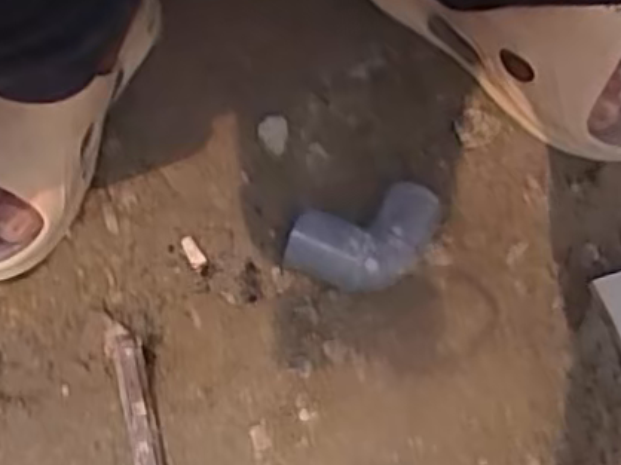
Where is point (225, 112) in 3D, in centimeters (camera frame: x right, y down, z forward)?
(-6.1, -8.5, 63.5)

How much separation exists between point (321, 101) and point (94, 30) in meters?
0.198

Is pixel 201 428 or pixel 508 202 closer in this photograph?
pixel 201 428

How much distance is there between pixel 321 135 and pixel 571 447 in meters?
0.263

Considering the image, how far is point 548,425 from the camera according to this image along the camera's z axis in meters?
0.536

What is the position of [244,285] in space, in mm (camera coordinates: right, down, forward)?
(-43, 35, 567)

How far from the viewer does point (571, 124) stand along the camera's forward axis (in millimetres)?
609

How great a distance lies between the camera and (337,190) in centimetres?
60.7

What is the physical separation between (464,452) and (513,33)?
0.906ft

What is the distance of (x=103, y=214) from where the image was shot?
58.6 centimetres

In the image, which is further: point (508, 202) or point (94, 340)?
point (508, 202)

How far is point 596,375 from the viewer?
52.9 cm

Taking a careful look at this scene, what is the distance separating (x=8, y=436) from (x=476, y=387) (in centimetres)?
28.5

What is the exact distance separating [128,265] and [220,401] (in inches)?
4.53

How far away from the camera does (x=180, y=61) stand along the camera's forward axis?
655 mm

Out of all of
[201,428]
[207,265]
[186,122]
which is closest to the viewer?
[201,428]

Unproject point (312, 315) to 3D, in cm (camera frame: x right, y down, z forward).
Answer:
(0.1, 5.2, 55.3)

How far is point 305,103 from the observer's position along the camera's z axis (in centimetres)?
63.9

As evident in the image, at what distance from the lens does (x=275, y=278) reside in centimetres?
57.3

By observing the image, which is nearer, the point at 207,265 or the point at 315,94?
the point at 207,265

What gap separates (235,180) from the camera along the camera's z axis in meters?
0.607

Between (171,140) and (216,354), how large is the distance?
16.8 cm

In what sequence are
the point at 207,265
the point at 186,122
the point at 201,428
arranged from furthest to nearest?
1. the point at 186,122
2. the point at 207,265
3. the point at 201,428
